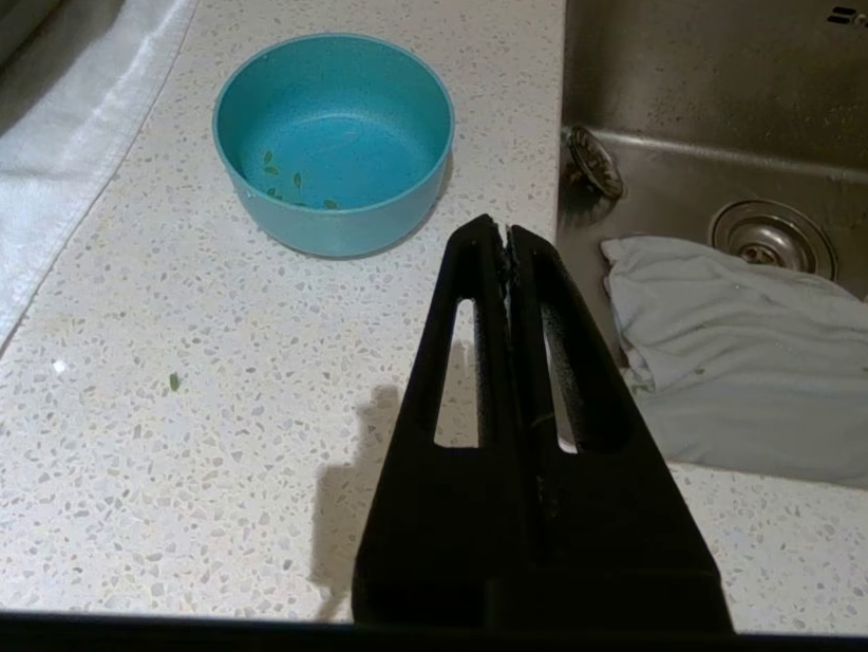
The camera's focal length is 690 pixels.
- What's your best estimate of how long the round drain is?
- 115 mm
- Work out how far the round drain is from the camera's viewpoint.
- 643 mm
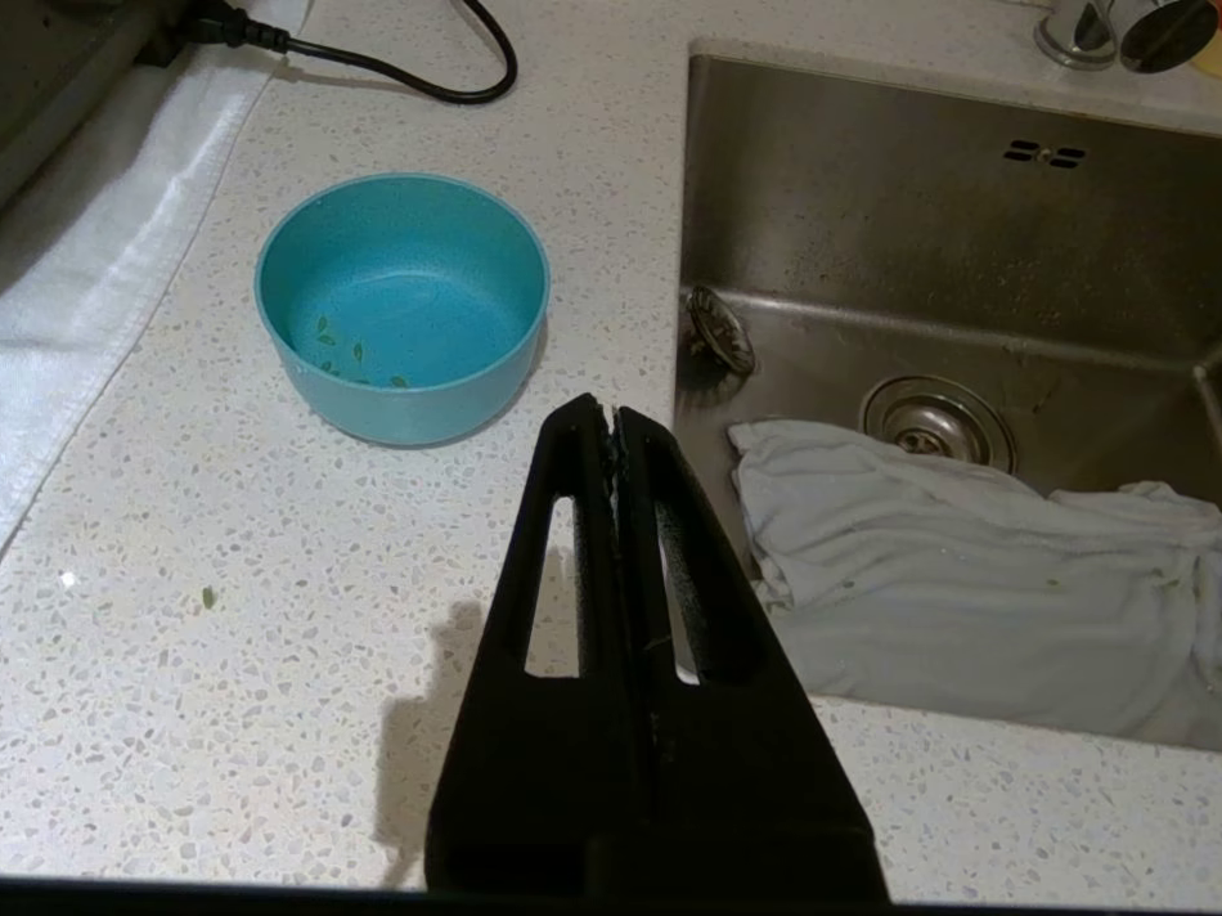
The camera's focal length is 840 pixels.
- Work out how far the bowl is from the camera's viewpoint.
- 368 mm
